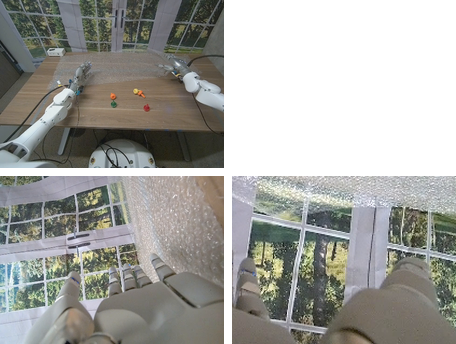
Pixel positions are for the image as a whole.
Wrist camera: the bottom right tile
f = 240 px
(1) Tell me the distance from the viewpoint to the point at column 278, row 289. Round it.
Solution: Approx. 50cm.
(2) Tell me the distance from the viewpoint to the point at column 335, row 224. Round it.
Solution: Approx. 56cm.
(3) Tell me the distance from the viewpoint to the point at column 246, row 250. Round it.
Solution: Approx. 45cm.
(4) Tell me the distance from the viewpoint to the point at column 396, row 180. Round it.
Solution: Approx. 46cm.
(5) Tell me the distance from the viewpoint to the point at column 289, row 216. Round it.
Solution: Approx. 50cm.
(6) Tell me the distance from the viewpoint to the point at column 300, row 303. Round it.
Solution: Approx. 53cm.
